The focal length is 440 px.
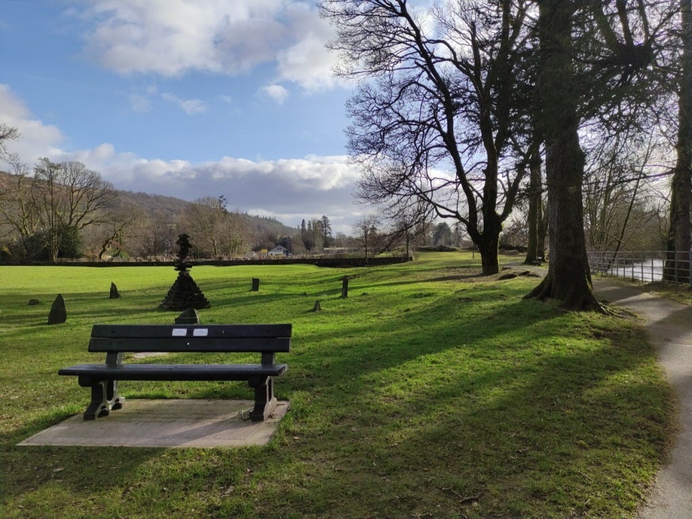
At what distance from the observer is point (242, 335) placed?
446 centimetres

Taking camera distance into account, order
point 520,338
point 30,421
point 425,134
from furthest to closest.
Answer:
point 425,134 → point 520,338 → point 30,421

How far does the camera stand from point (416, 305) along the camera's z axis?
42.0ft

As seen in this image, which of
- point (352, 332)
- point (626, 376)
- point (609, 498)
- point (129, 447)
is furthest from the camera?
point (352, 332)

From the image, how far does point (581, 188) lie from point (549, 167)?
1.05 metres

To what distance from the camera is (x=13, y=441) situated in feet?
13.2

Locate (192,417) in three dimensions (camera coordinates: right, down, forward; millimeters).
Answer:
(-1555, 1603, 4457)

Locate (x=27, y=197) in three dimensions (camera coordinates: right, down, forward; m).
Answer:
(-47.33, -9.18, 65.44)

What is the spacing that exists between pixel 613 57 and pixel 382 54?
51.3 ft

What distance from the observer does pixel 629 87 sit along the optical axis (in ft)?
21.7

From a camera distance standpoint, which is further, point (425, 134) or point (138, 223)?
point (138, 223)

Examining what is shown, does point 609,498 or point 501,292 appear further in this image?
point 501,292

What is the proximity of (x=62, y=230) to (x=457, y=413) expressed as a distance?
236 feet

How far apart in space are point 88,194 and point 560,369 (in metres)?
77.1

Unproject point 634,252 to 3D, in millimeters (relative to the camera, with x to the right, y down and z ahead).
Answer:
(12490, -307, 19047)

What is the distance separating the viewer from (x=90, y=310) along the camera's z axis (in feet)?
48.1

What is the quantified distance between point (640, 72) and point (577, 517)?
679 centimetres

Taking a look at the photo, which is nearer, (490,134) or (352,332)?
(352,332)

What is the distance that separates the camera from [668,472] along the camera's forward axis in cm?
342

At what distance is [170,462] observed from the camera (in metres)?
3.52

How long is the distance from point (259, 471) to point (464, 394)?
8.47 ft

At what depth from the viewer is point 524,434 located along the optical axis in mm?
3959

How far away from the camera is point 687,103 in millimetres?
6855
